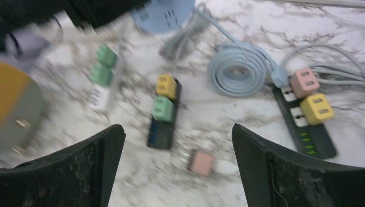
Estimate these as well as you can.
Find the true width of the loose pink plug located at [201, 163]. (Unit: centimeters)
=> Approximately 5.1 centimeters.
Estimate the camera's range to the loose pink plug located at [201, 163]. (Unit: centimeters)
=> Approximately 35.0 centimeters.
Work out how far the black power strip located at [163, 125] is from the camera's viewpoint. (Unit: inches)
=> Looks like 15.3 inches.
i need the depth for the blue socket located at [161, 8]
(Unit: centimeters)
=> Its depth is about 27.0 centimeters.
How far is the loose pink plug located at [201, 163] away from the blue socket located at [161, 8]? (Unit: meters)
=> They're about 0.270 meters apart.
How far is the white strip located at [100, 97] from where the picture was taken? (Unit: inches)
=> About 18.1 inches from the camera.
